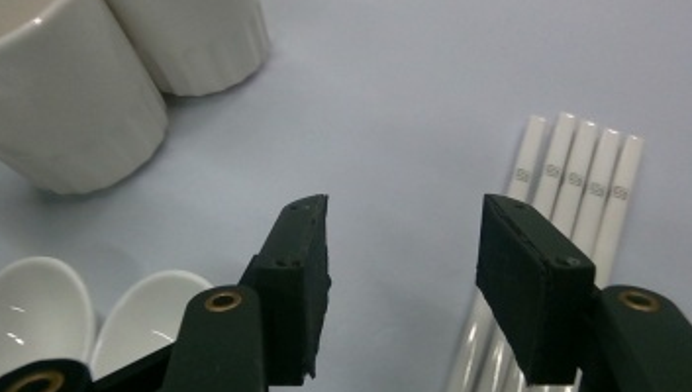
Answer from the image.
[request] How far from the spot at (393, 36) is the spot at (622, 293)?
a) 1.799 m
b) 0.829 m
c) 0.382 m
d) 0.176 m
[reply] d) 0.176 m
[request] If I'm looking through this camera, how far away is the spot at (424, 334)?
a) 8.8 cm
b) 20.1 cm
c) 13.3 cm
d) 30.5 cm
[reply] c) 13.3 cm
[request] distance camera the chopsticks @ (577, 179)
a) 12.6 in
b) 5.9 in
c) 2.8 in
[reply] b) 5.9 in
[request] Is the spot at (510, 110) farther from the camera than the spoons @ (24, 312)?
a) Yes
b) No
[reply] a) Yes
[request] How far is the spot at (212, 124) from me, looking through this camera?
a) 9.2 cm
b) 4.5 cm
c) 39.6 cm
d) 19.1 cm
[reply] d) 19.1 cm
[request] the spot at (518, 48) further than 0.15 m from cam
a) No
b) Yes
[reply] b) Yes
